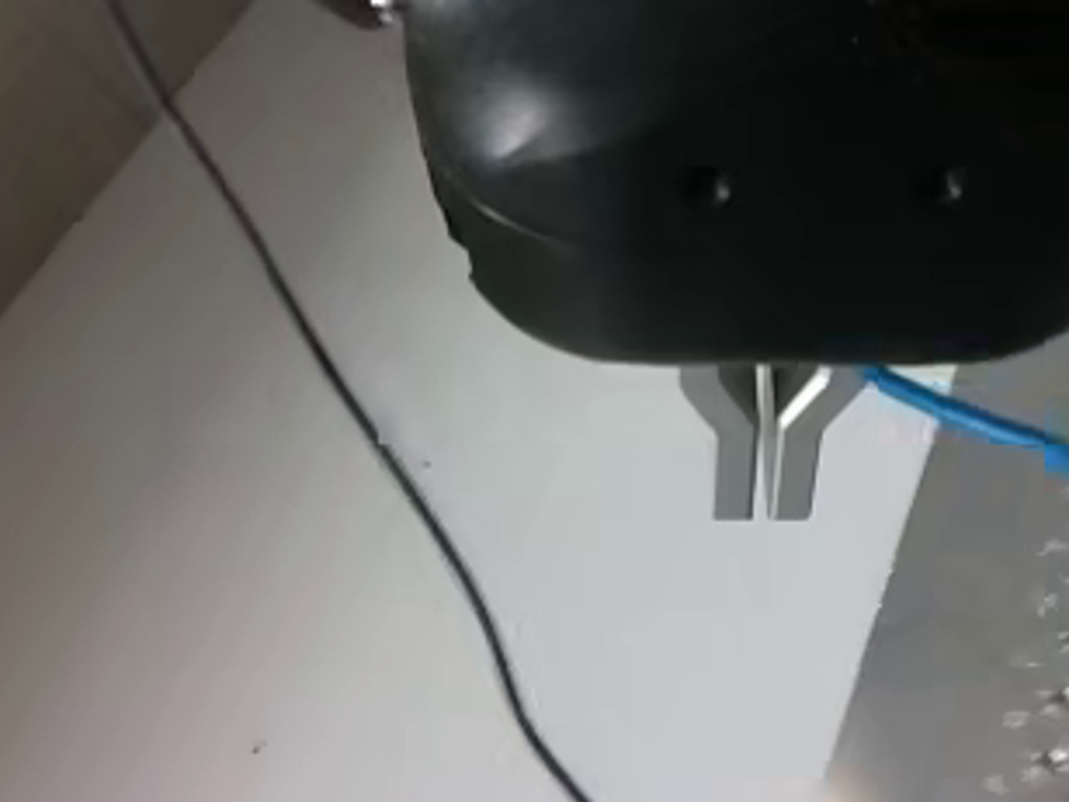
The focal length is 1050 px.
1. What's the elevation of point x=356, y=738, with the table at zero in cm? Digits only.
0
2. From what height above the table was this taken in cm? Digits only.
32
